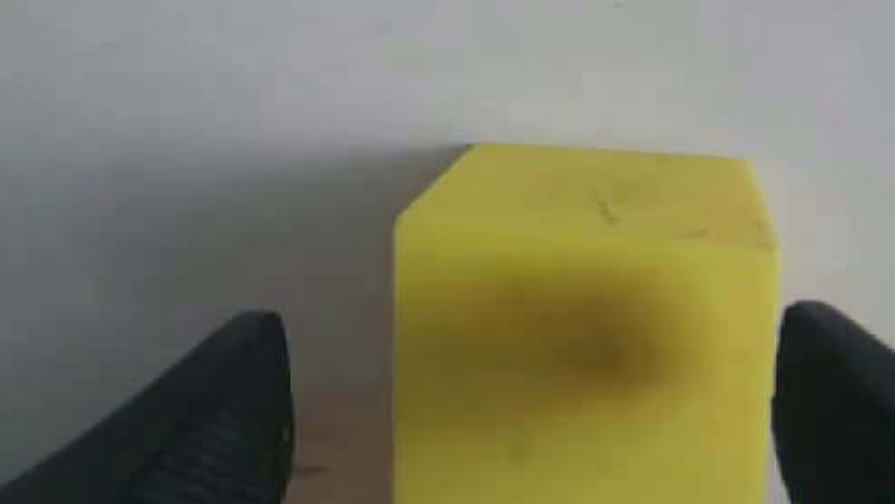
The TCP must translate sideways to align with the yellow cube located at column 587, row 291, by 0.9 centimetres right.
